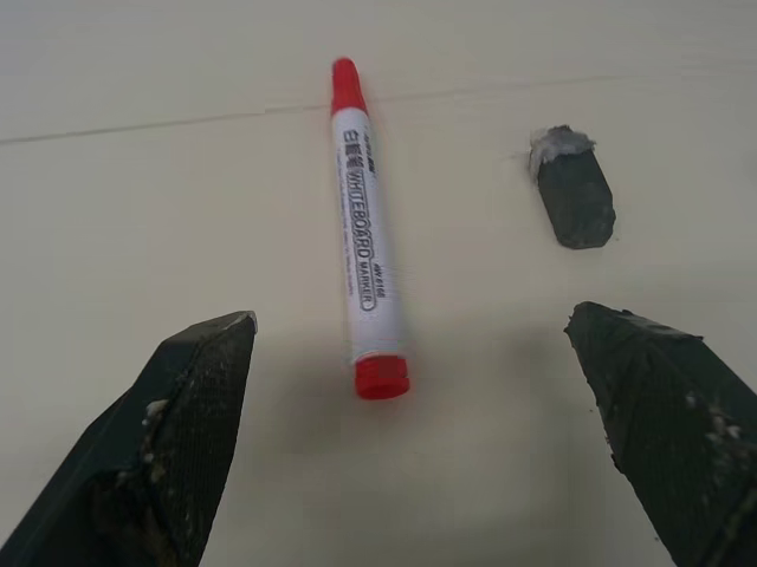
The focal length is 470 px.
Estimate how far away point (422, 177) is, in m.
0.17
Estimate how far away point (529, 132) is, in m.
0.18
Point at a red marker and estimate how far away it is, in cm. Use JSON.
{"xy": [376, 331], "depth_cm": 12.5}
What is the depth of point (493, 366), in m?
0.12
